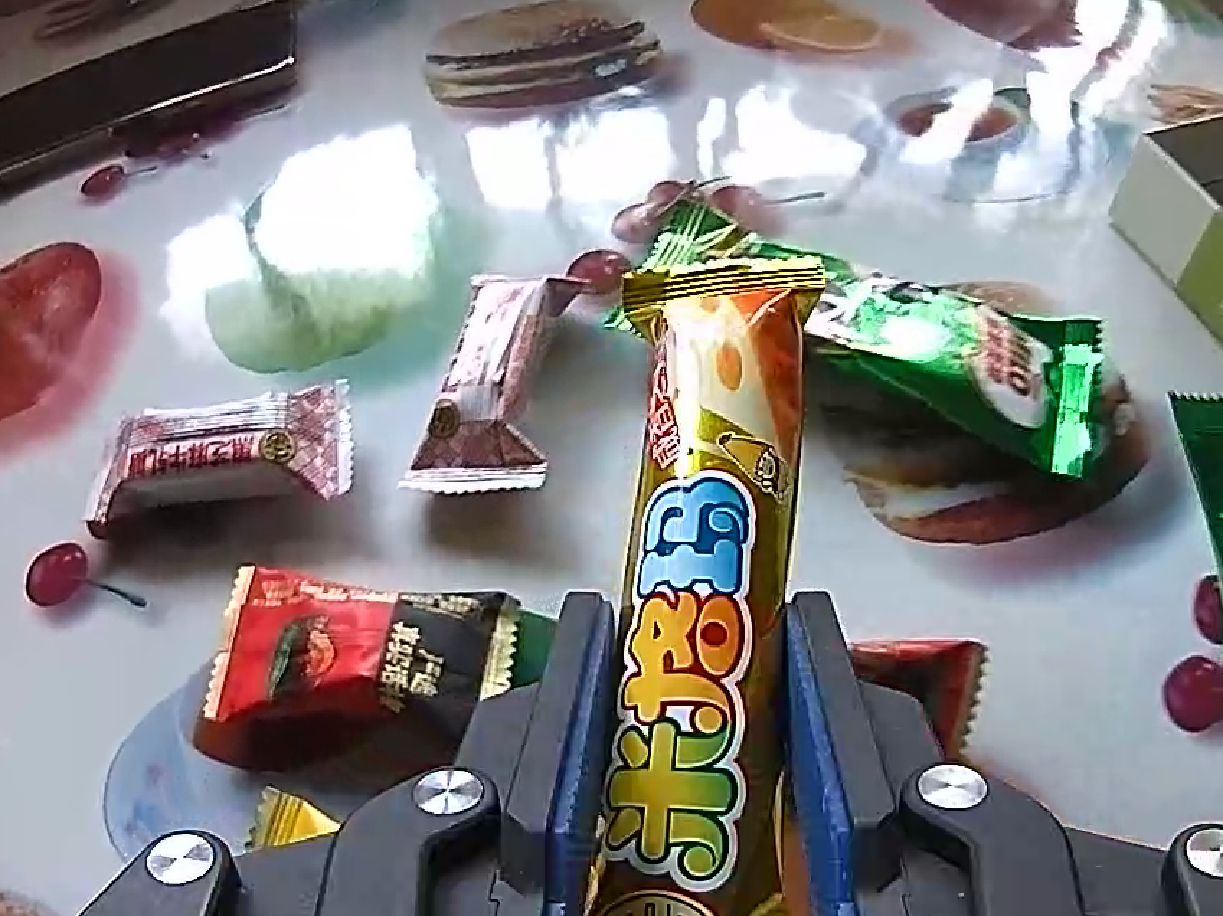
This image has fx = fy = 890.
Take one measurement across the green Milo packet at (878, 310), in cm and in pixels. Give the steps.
True size ≈ 13.0 cm
Edge pixels: (668, 217), (1092, 406)
Size in pixels = √((1092 - 668)² + (406 - 217)²) = 464 px
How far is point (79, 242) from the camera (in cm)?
25.4
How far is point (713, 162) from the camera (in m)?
0.28
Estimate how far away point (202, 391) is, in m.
0.22
